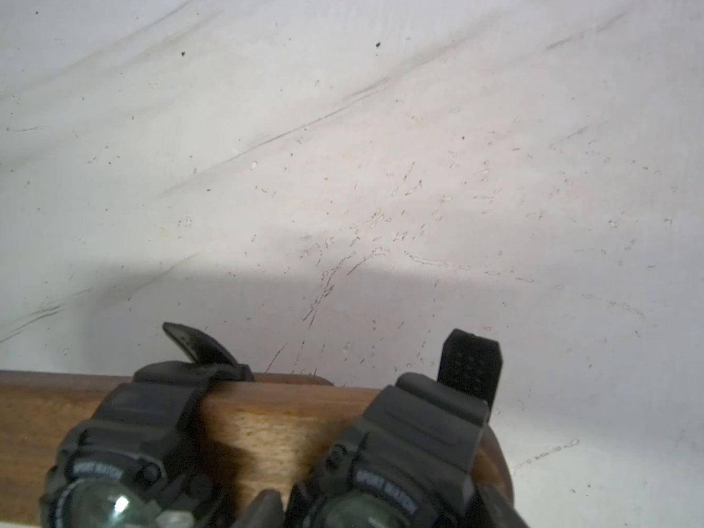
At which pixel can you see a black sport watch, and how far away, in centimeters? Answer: x=384, y=520, 8.0 centimeters
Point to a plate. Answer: No plate visible.
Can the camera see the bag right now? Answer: No.
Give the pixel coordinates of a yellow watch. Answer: Not in view.
